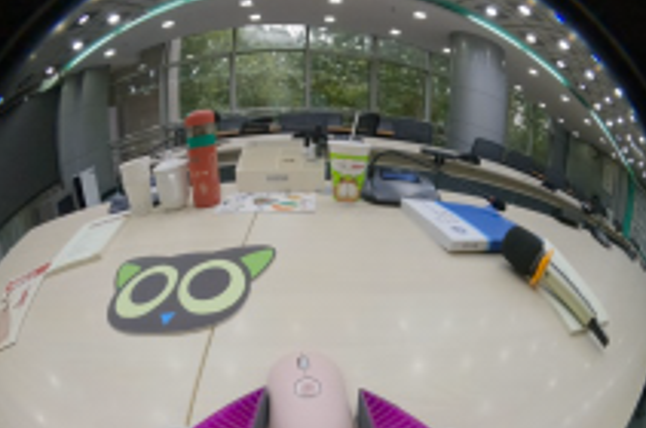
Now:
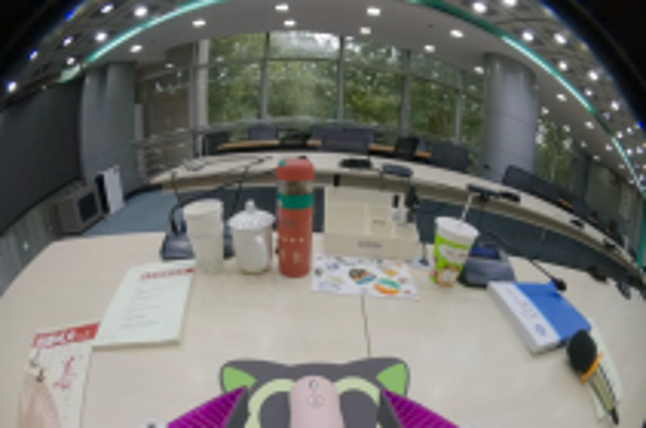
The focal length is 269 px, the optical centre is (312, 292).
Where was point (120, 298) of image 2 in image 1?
[72, 242]
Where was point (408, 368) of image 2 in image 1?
[275, 252]
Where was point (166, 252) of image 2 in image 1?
[112, 207]
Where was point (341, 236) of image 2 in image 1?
[250, 173]
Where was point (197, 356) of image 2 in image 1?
[109, 262]
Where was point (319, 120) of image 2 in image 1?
[289, 109]
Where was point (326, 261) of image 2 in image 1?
[236, 195]
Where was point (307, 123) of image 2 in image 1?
[277, 113]
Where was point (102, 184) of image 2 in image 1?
[80, 186]
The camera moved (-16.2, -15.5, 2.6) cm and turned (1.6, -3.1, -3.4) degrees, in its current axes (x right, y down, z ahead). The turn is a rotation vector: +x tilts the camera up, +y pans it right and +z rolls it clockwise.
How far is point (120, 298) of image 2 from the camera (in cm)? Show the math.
Same point in image 1: (72, 242)
Lens distortion: too large to triangulate
Depth ≈ 44.0 cm
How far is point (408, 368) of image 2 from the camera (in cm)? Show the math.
Same point in image 1: (275, 252)
Lens distortion: too large to triangulate
Depth ≈ 35.1 cm
